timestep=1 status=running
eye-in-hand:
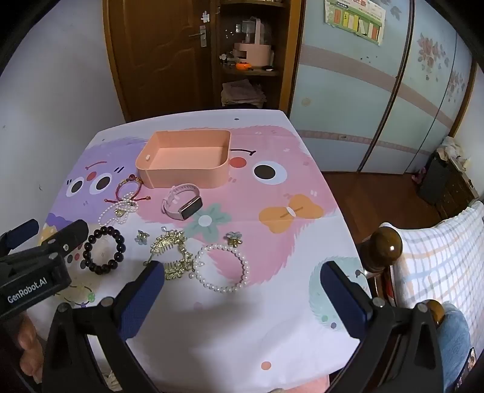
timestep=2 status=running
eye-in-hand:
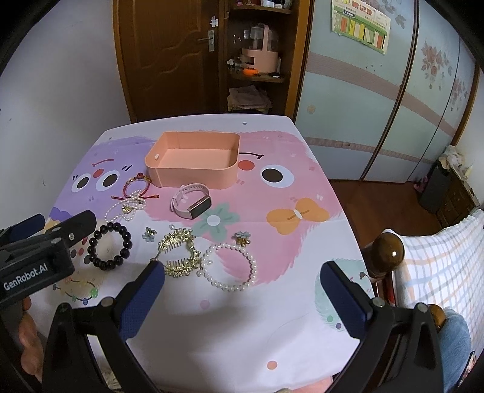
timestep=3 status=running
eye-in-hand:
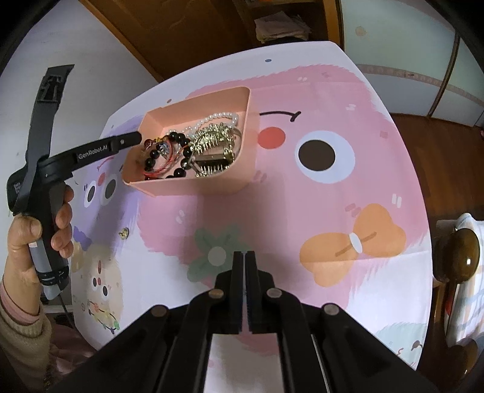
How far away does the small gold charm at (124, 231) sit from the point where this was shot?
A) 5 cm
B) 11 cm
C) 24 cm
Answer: C)
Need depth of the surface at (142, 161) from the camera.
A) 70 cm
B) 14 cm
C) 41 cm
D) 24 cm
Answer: D)
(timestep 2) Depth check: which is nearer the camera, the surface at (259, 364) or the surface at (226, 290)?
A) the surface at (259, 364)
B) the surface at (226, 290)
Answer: A)
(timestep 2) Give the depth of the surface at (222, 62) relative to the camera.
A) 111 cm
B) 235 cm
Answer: A)
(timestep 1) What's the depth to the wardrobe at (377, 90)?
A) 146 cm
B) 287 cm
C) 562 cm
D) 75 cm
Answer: D)
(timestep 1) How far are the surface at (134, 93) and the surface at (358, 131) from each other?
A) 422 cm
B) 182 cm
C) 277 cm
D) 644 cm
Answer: B)
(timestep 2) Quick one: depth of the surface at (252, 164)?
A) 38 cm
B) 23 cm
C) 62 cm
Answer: A)
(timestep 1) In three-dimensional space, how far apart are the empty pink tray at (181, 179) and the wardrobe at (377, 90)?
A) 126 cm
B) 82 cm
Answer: A)
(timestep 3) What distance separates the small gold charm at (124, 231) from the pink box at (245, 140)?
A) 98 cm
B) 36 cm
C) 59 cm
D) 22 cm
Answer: D)
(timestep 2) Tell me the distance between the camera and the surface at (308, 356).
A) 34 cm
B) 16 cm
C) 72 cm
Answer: B)
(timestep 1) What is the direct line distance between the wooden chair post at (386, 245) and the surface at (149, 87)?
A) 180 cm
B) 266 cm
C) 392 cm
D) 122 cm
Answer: A)
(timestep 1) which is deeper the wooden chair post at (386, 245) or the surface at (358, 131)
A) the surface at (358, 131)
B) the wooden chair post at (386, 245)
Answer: A)
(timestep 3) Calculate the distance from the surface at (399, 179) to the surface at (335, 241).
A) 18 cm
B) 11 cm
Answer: B)
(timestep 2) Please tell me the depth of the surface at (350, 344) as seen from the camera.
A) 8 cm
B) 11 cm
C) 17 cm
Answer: C)
